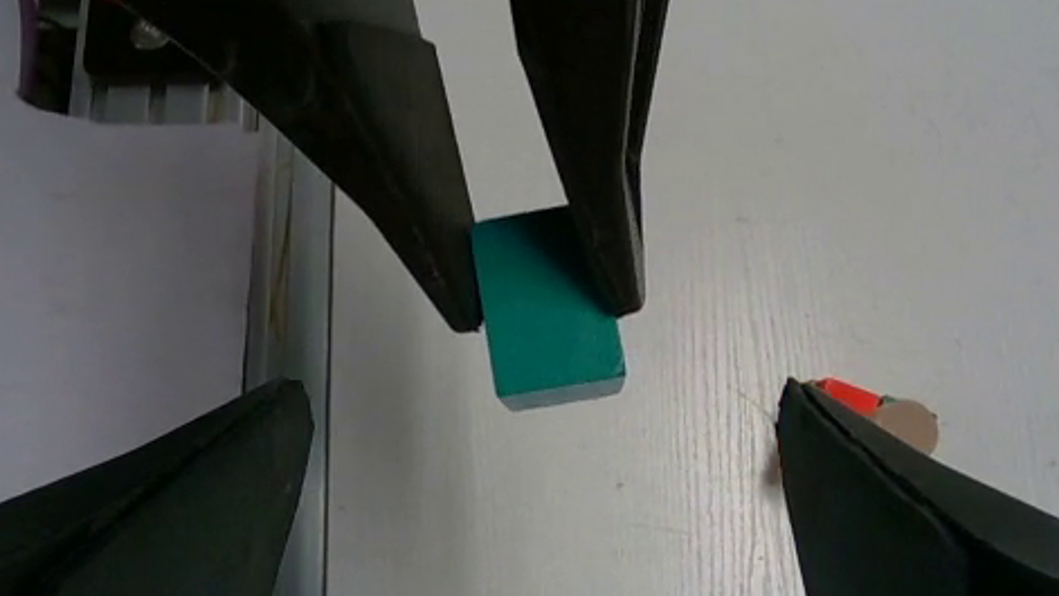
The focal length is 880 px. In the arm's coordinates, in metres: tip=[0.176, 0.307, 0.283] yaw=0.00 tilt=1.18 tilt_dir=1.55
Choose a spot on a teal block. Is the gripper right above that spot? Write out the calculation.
Teal block: pixel (551, 336)
Spot straight below the gripper: (540, 506)
Offset right in the picture ≈ 0.002 m
Offset up in the picture ≈ 0.016 m
Picture right, in the arm's axes = (cos(yaw), sin(yaw)) = (cos(0.00), sin(0.00)) = (1.000, 0.000)
Picture up, in the arm's axes = (-sin(yaw), cos(yaw)) = (0.000, 1.000)
Move = offset right × picture right + offset up × picture up = 0.002 × (1.000, 0.000) + 0.016 × (0.000, 1.000) = (0.002, 0.016) m
Goal = tip + move = (0.176, 0.307) + (0.002, 0.016) = (0.178, 0.323) m
Length of the move = √(0.002² + 0.016²) = 0.016 m
Lined up (within 0.02 m)? 0.016 < 0.02, so yes
